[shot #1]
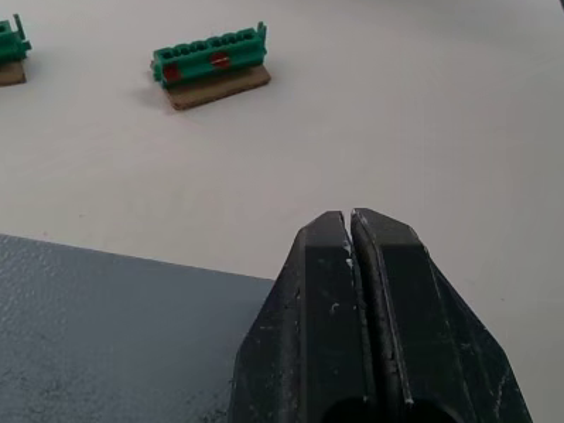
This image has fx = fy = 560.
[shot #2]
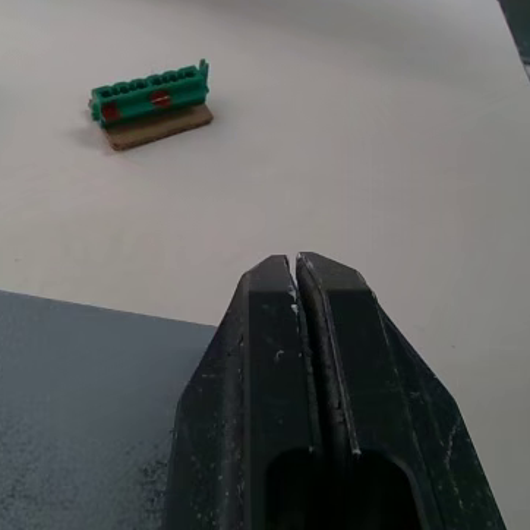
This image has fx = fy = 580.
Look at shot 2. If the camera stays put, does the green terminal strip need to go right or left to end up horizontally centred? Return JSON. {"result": "right"}
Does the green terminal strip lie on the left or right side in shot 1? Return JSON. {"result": "left"}
